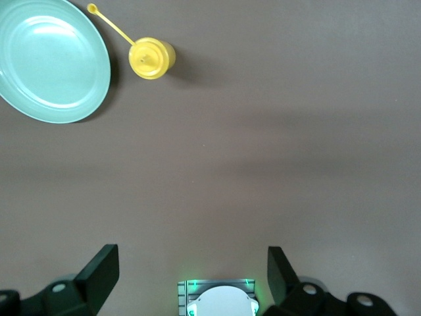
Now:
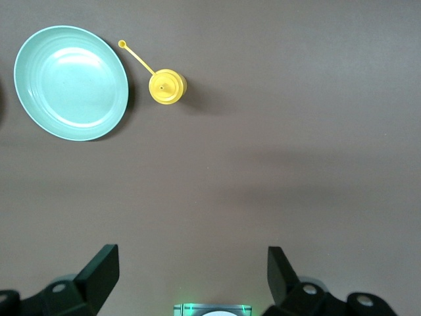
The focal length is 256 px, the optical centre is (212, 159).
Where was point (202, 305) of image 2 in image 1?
[205, 280]
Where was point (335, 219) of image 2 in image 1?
[339, 192]
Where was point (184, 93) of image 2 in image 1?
[172, 64]
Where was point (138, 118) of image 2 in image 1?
[124, 94]
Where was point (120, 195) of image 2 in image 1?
[113, 178]
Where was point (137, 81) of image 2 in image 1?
[118, 53]
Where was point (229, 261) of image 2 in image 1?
[231, 238]
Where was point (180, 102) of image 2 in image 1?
[169, 75]
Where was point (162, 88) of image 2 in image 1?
[142, 61]
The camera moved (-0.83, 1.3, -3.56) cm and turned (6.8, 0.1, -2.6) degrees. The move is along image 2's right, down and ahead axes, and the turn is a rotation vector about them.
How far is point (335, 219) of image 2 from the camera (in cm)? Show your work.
Match in image 1: (339, 192)
Lens distortion: small
Corrected for the turn = (339, 192) rotated by (-6.8, -0.1, 2.6) degrees = (339, 229)
Disparity in y = 229 - 219 = 10 px
Pixels from centre = 229 - 159 = 70 px
Depth = (focal length × move down - pixels from centre × move ahead) / disparity = (256 × 1.3 - 70 × (-3.56)) / 10 = (332.8 - (-249.2)) / 10 = 582 / 10 = 58.2 cm
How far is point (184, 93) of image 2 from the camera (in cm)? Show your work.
Match in image 1: (172, 64)
Lens distortion: small
Corrected for the turn = (172, 64) rotated by (-6.8, -0.1, 2.6) degrees = (177, 96)
Disparity in x = 177 - 184 = -7 px, too small to triangulate
Depth ≈ 47.4 cm
